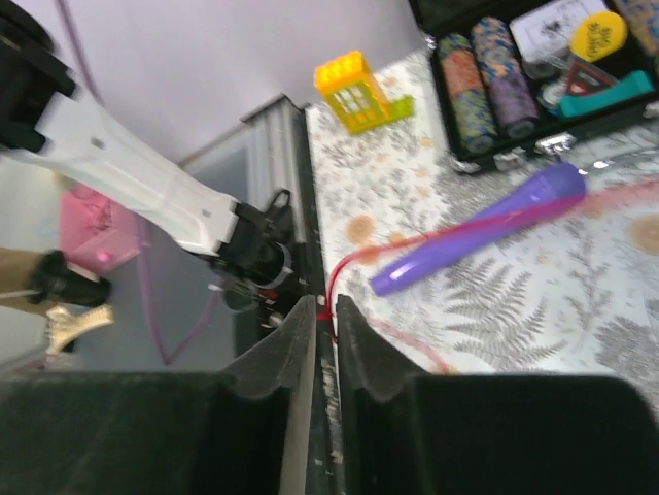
Question: For my lab report, what is the width of the spool at x=477, y=129? (Unit: centimeters)
Answer: 3.8 cm

Question: Which is the more faraway one, the spool at x=477, y=129 or the black tray?
Answer: the black tray

Question: need distance the spool at x=477, y=129 to the black tray at x=440, y=18
(Unit: centimeters)
Answer: 19.1 cm

